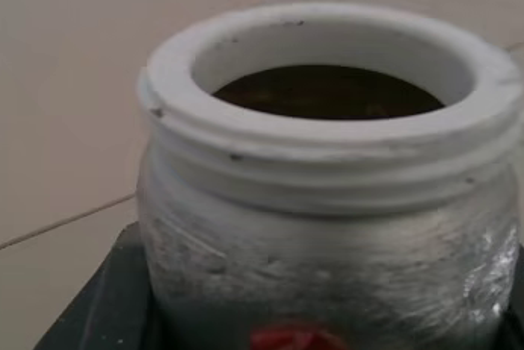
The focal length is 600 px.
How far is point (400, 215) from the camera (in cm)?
5.5
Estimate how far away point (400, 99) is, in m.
0.072
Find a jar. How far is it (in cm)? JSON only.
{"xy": [362, 232], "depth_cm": 5.4}
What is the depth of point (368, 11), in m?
0.071
